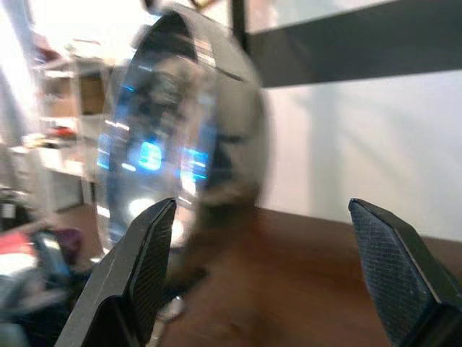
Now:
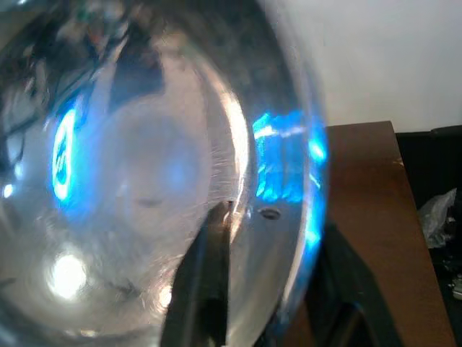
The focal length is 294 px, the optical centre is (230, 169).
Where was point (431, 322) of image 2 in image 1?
out of view
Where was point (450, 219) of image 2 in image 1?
out of view
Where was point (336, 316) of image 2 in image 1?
on the gripper
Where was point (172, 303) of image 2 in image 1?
on the gripper
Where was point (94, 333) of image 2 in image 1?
out of view
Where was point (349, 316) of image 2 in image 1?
on the gripper
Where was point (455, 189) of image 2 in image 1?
out of view
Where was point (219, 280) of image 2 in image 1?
on the gripper
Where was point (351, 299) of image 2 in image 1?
on the gripper
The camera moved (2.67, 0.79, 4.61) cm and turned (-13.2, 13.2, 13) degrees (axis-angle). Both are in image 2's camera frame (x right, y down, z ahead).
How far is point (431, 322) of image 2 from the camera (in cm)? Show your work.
Same point in image 1: out of view, so can't triangulate
Estimated depth ≈ 23.2 cm
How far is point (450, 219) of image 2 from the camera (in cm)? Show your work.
Same point in image 1: out of view, so can't triangulate
Estimated depth ≈ 78.2 cm
